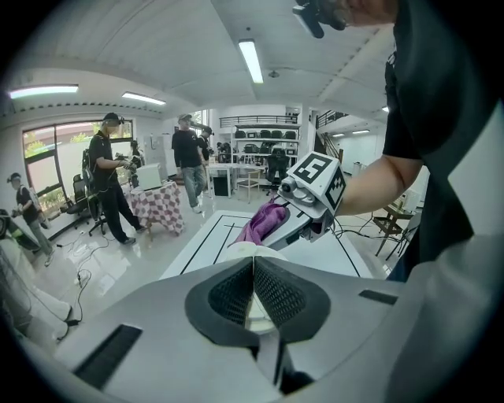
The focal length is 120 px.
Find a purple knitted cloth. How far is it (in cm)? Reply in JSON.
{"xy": [270, 214], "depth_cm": 20.2}
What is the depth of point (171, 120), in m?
4.09
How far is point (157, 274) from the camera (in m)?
0.99
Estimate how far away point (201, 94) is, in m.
2.87
